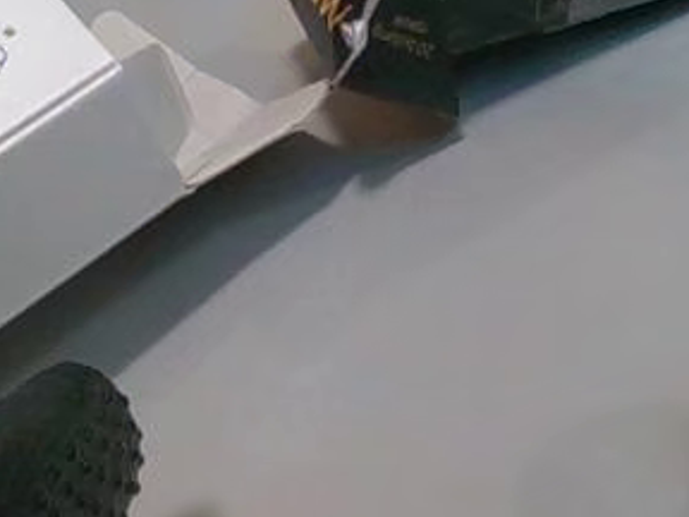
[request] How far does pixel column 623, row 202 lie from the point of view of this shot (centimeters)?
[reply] Looks like 14cm.
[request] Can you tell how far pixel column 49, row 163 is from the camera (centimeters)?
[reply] That's 13cm.
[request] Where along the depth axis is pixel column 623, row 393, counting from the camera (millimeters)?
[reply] Its depth is about 118mm.
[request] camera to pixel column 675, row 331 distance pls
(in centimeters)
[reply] That's 12cm.
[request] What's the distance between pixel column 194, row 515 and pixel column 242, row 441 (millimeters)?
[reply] roughly 13mm
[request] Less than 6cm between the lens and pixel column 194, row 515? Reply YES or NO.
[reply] NO
